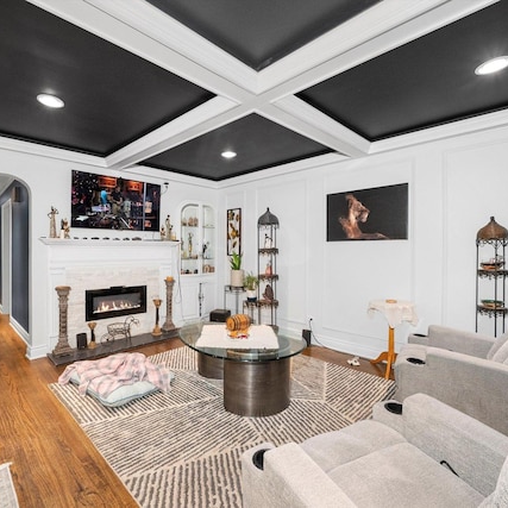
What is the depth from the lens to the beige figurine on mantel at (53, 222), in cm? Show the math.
Opposite edges: (52, 206), (53, 238)
Actual size across the line of sight: about 40.3 cm
Size in the image = sqrt((53 - 52)^2 + (238 - 206)^2) = 32 px
Focal length: about 320 px
Distance from the camera = focal length * actual size / size in the image = 320 * 40.3 / 32 = 403.0 cm
